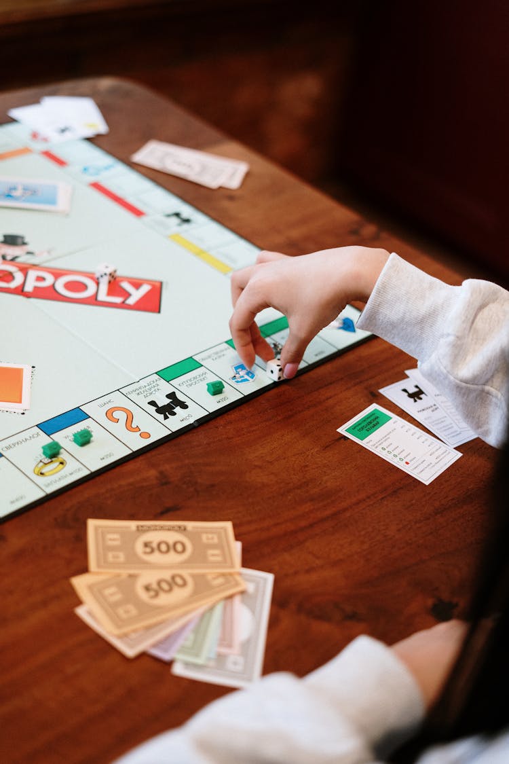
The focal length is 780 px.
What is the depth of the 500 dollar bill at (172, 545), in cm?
80.1
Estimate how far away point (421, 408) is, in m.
1.042
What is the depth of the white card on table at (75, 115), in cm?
160.4
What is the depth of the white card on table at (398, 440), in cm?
98.0
